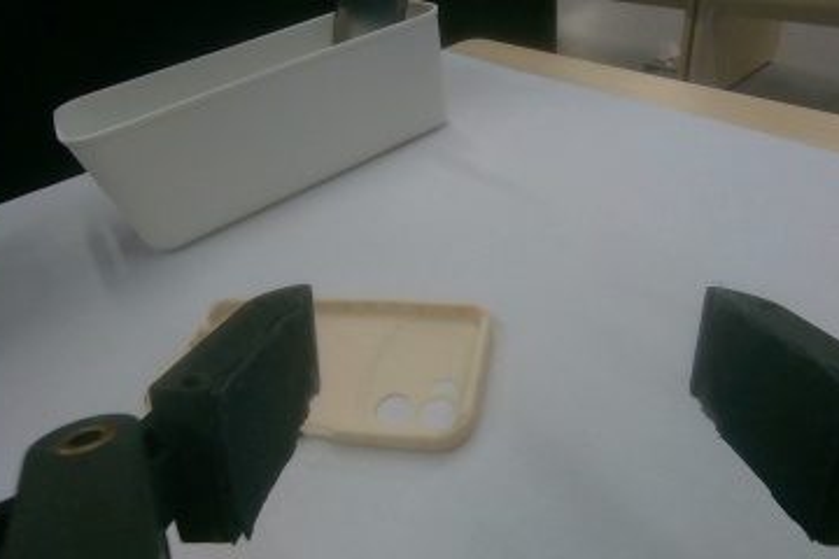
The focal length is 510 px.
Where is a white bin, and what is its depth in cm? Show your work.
Pixel: (206, 138)
Edges: (99, 181), (440, 67)
Size in the image = √((440 − 99)² + (181 − 67)²) = 360 px
Actual size ≈ 25.7 cm
Distance = focal length × actual size / size in the image = 510 × 25.7 / 360 = 36.4 cm
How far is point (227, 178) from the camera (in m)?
0.355
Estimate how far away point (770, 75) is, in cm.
189.7
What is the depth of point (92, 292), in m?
0.343
